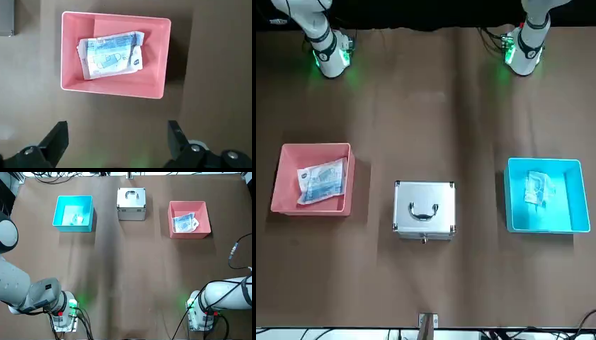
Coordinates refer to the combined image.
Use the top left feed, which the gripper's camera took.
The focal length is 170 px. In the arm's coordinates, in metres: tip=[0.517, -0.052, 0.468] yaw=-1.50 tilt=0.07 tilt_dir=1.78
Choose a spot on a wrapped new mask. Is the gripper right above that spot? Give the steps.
Wrapped new mask: at (110, 55)
Going straight down, the gripper lands at: (134, 62)
Error right in the image ~ -0.083 m
Error up in the image ~ 0.024 m
Image right, in the arm's axes = (cos(yaw), sin(yaw)) = (cos(-1.50), sin(-1.50)) = (0.071, -0.997)
Image up, in the arm's axes = (-sin(yaw), cos(yaw)) = (0.997, 0.071)
Move = error right * image right + error up * image up = -0.083 * (0.071, -0.997) + 0.024 * (0.997, 0.071) = (0.018, 0.084) m
New position = tip + move = (0.517, -0.052) + (0.018, 0.084) = (0.535, 0.032) m
Length of the move = sqrt(0.018**2 + 0.084**2) = 0.086 m
Lined up (within 0.02 m)? 0.086 >= 0.02, so no
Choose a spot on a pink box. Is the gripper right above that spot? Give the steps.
Pink box: at (114, 88)
Going straight down, the gripper lands at: (134, 62)
Error right in the image ~ -0.067 m
Error up in the image ~ -0.082 m
Image right, in the arm's axes = (cos(yaw), sin(yaw)) = (cos(-1.50), sin(-1.50)) = (0.071, -0.997)
Image up, in the arm's axes = (-sin(yaw), cos(yaw)) = (0.997, 0.071)
Move = error right * image right + error up * image up = -0.067 * (0.071, -0.997) + (-0.082) * (0.997, 0.071) = (-0.087, 0.061) m
New position = tip + move = (0.517, -0.052) + (-0.087, 0.061) = (0.430, 0.009) m
Length of the move = sqrt((-0.087)**2 + 0.061**2) = 0.106 m
Lined up (within 0.02 m)? 0.106 >= 0.02, so no
